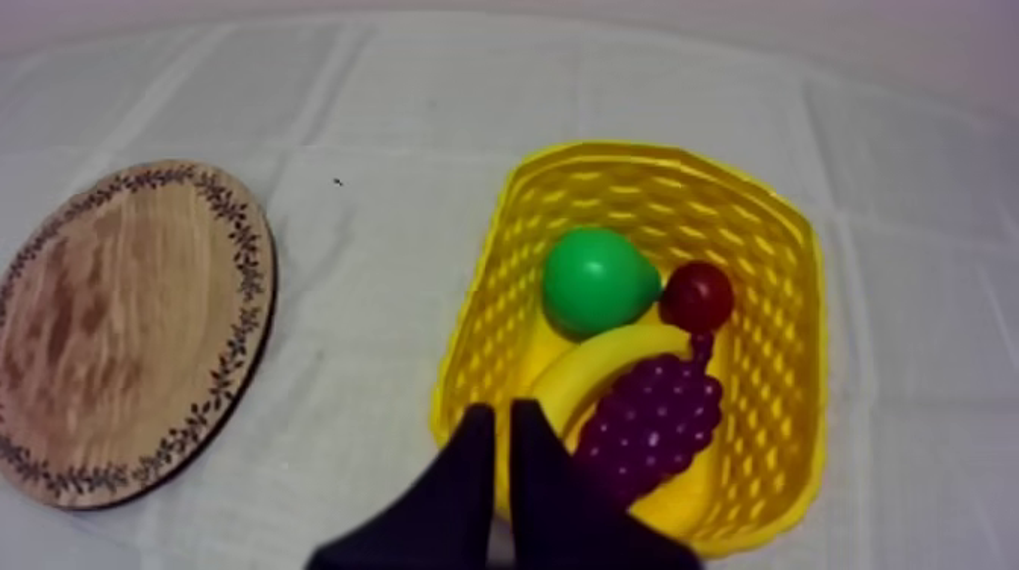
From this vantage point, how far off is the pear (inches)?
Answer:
13 inches
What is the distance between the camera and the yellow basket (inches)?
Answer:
13 inches
